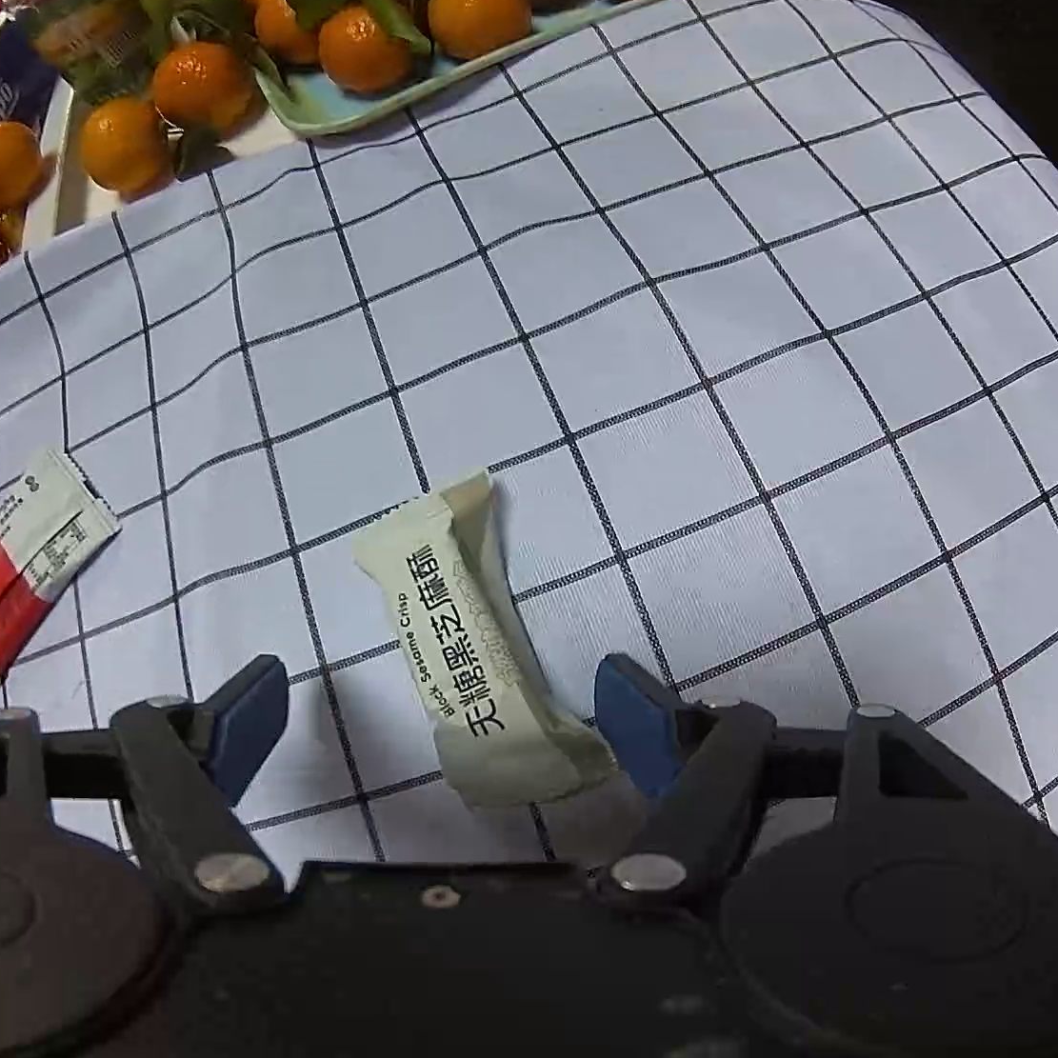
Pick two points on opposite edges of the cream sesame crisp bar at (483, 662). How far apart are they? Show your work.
Real span ≈ 8.3 cm
Endpoints: (415, 500), (543, 802)
Apparent span = √((543 - 415)² + (802 - 500)²) = 328 px
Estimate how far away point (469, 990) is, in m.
0.04
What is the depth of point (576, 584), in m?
0.17
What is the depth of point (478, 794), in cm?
16.1
